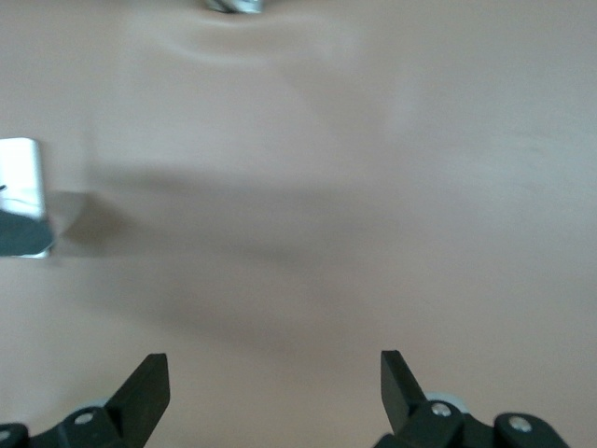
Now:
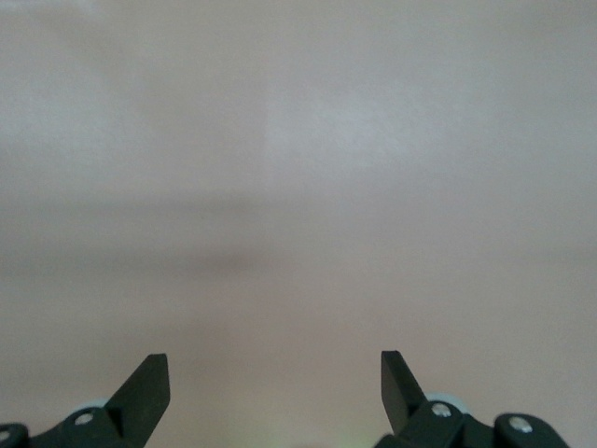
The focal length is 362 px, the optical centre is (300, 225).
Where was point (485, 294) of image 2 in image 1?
out of view
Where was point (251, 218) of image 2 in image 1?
[491, 315]
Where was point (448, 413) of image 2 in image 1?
on the gripper
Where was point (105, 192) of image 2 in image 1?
[318, 259]
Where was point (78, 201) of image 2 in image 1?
[288, 264]
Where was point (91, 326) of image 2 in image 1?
[279, 397]
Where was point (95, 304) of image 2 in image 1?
[287, 375]
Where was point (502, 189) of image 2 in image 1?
out of view
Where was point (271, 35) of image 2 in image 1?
[561, 88]
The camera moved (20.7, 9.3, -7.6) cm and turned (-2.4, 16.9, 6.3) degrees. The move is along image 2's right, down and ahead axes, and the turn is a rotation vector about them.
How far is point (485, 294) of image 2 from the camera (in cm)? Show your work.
Same point in image 1: out of view, so can't triangulate
Depth by eye ≈ 66.8 cm
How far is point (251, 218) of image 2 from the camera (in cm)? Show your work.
Same point in image 1: (491, 315)
Lens distortion: small
Without the rotation = (491, 315) rotated by (2.4, -16.9, -6.3) degrees = (376, 277)
Disparity in x = 376 − 251 = 125 px
Pixels from centre = 376 − 300 = 76 px
Depth = (focal length × move right − pixels from centre × move ahead) ÷ disparity = (362 × 20.7 − 76 × (-7.6)) ÷ 125 = (7493.4 − (-577.6)) ÷ 125 = 8071 ÷ 125 = 64.6 cm
